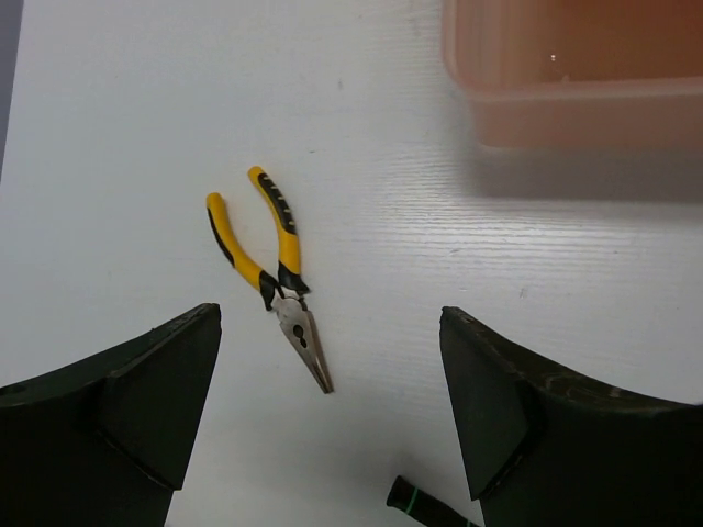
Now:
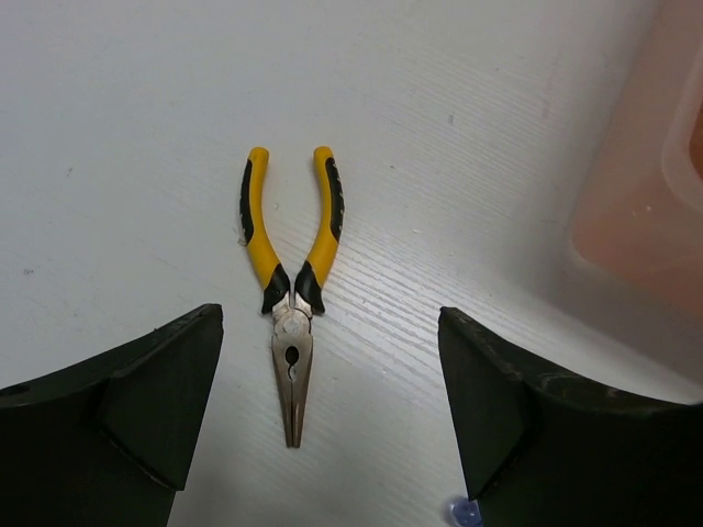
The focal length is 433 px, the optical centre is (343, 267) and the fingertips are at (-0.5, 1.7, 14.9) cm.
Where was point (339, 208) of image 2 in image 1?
[284, 208]
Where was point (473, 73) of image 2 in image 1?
[343, 31]
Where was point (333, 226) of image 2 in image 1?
[285, 226]
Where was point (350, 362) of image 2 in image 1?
[346, 317]
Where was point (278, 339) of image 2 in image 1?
[284, 324]
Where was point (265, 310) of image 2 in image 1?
[268, 308]
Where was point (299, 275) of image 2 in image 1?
[278, 272]
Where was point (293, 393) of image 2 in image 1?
[311, 356]
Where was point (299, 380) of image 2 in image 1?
[311, 346]
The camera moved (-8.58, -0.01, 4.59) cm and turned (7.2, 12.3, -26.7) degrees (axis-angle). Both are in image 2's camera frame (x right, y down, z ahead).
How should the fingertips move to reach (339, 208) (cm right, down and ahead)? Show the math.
In image 1: (284, 208)
Lens distortion: small
Corrected for the turn = (284, 208) rotated by (-7.2, -12.3, 26.7) degrees = (212, 217)
Disparity in x = 212 - 339 = -127 px
Pixels from centre = 212 - 343 = -131 px
Depth = (focal length * move right - pixels from centre * move ahead) / disparity = (433 * (-8.58) - (-131) * 4.59) / (-127) = (-3715.14 - (-601.29)) / (-127) = -3113.85 / (-127) = 24.5 cm
Right of the camera = (x - centre x) * depth / focal length = (339 - 343) * 24.5 / 433 = -0.2 cm
Down from the camera = (y - centre y) * depth / focal length = (208 - 267) * 24.5 / 433 = -3.3 cm
Offset = (right, down, depth) - fingertips = (-0.2, -3.3, 24.5) - (-0.5, 1.7, 14.9) = (0.3, -5.0, 9.6) cm
Is that point where the fingertips would close? no
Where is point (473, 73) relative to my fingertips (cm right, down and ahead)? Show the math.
In image 1: (343, 31)
Lens distortion: small
Corrected for the turn = (343, 31) rotated by (-7.2, -12.3, 26.7) degrees = (344, 99)
Disparity in x = 344 - 473 = -129 px
Pixels from centre = 344 - 343 = 1 px
Depth = (focal length * move right - pixels from centre * move ahead) / disparity = (433 * (-8.58) - 1 * 4.59) / (-129) = (-3715.14 - 4.59) / (-129) = -3719.73 / (-129) = 28.8 cm
Right of the camera: about 8.8 cm
Down from the camera: about -13.1 cm
Offset = (right, down, depth) - fingertips = (8.8, -13.1, 28.8) - (-0.5, 1.7, 14.9) = (9.3, -14.8, 13.9) cm
Is that point where the fingertips would close? no
